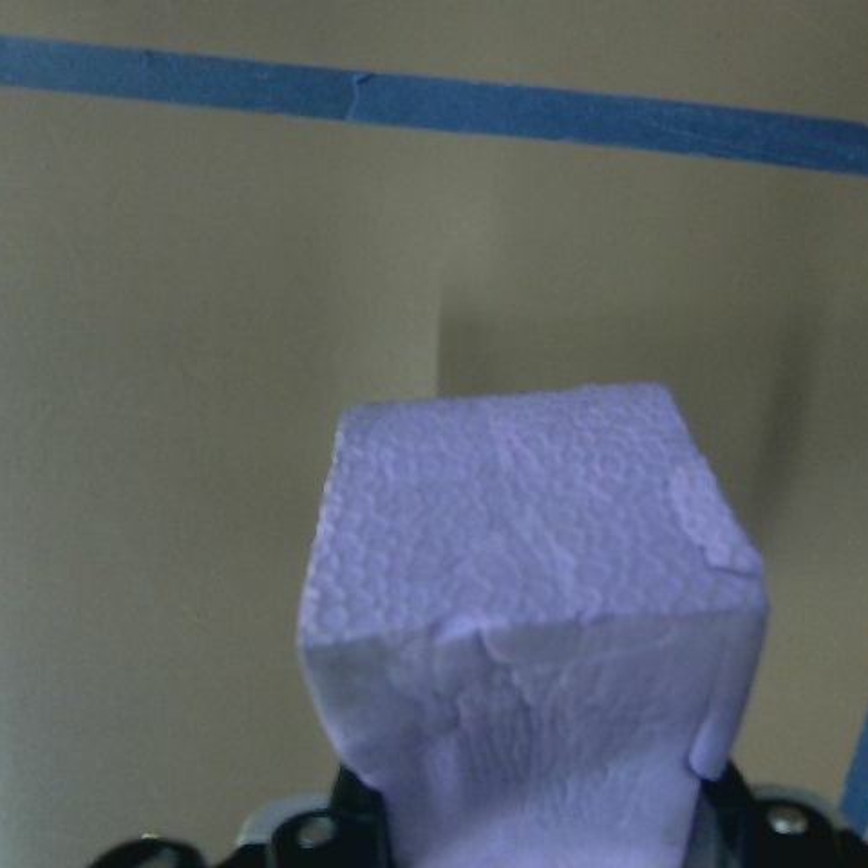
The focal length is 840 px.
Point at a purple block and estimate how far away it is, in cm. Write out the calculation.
Location: (536, 604)
Edges: (301, 626), (764, 626)
Span in pixels = 764 − 301 = 463 px
Physical span ≈ 5.9 cm
Distance from the camera = focal length × physical span ÷ span in pixels = 840 × 5.9 ÷ 463 = 10.7 cm
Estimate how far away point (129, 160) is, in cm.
17.5
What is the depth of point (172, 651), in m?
0.213
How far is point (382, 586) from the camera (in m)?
0.111
